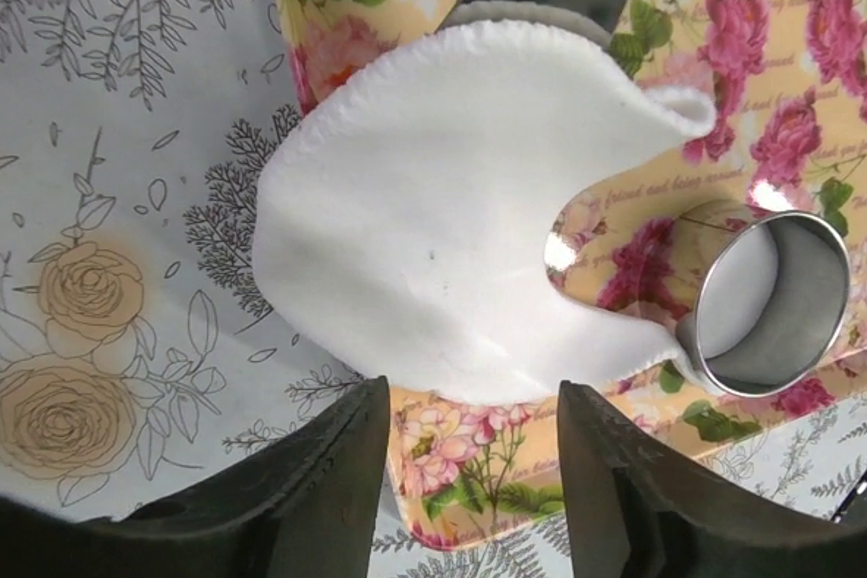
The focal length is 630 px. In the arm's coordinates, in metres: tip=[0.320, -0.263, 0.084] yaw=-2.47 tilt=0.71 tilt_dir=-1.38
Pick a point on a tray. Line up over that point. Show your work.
Tray: pixel (863, 140)
Spot straight below the gripper: (440, 364)
Gap right in the picture ~ 0.197 m
Gap up in the picture ~ 0.062 m
Picture right, in the arm's axes = (cos(yaw), sin(yaw)) = (cos(-2.47), sin(-2.47)) = (-0.783, -0.622)
Picture up, in the arm's axes = (-sin(yaw), cos(yaw)) = (0.622, -0.783)
Move = gap right * picture right + gap up * picture up = 0.197 * (-0.783, -0.622) + 0.062 * (0.622, -0.783) = (-0.116, -0.171) m
Target = tip + move = (0.320, -0.263) + (-0.116, -0.171) = (0.204, -0.434) m
Length of the move = sqrt((-0.116)**2 + (-0.171)**2) = 0.207 m
Lined up before moving (within 0.02 m)? 0.207 >= 0.02, so no
